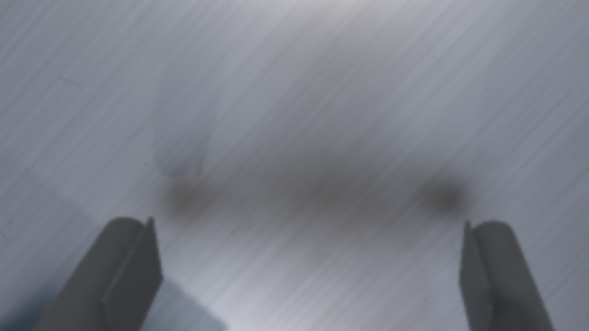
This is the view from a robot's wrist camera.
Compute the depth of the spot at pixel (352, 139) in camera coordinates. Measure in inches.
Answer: About 5.9 in
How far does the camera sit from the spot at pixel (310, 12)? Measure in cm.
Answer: About 14.3 cm
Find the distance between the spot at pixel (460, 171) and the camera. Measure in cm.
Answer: About 14.9 cm
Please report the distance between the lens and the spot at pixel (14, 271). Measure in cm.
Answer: About 16.5 cm
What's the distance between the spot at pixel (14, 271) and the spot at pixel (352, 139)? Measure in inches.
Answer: About 3.7 in
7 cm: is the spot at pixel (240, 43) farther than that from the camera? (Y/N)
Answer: Y
